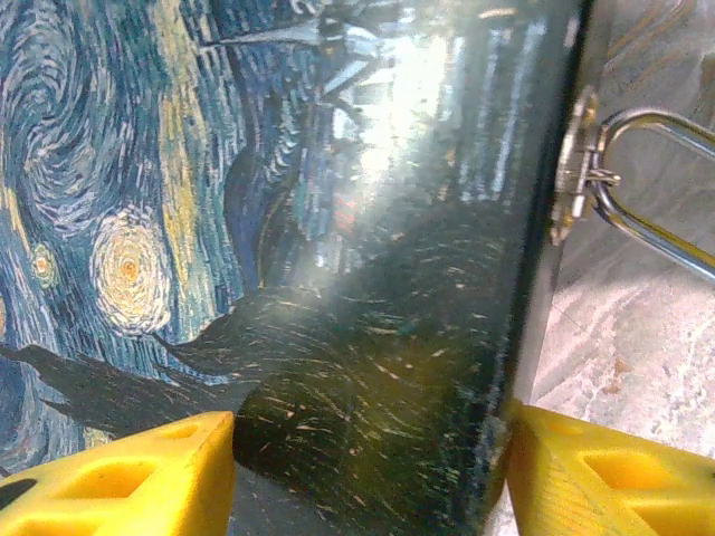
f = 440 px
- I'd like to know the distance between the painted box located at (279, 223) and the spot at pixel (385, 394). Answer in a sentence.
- A string stretched from the painted box located at (279, 223) to the spot at pixel (385, 394) would measure 3.5 cm.
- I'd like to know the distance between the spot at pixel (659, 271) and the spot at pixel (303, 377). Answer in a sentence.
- A string stretched from the spot at pixel (659, 271) to the spot at pixel (303, 377) would measure 10.7 cm.
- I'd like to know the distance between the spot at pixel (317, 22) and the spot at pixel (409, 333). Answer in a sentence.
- A string stretched from the spot at pixel (317, 22) to the spot at pixel (409, 333) would measure 5.2 cm.
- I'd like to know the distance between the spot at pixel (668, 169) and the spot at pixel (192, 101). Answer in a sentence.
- A string stretched from the spot at pixel (668, 169) to the spot at pixel (192, 101) would measure 12.4 cm.
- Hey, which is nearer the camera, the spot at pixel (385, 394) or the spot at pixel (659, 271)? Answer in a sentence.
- Weighing the spot at pixel (385, 394) against the spot at pixel (659, 271) for camera distance, the nearer is the spot at pixel (385, 394).
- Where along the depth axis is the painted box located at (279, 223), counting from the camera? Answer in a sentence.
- The estimated depth of the painted box located at (279, 223) from the camera is 7.9 cm.
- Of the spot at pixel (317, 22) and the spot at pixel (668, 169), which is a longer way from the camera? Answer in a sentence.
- Comparing the spot at pixel (668, 169) and the spot at pixel (317, 22), the more distant object is the spot at pixel (668, 169).
